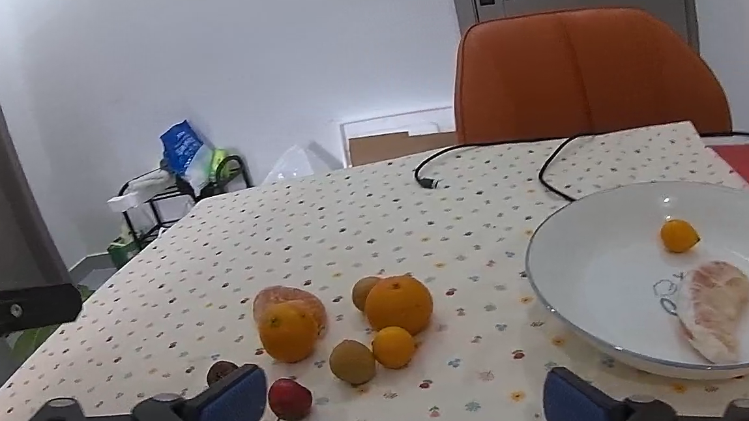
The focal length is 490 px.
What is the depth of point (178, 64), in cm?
185.1
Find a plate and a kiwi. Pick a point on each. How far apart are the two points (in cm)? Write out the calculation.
Plate: pixel (602, 269), depth: about 31.7 cm
Kiwi: pixel (351, 360), depth: about 27.9 cm
Difference in the image plane: about 17.5 cm
Depth difference = 31.7 - 27.9 = 3.8 cm
Total distance = sqrt(difference in the image plane^2 + depth difference^2) = sqrt(17.5^2 + 3.8^2) = 17.9 cm
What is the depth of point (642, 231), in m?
0.334
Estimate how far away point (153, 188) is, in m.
1.964
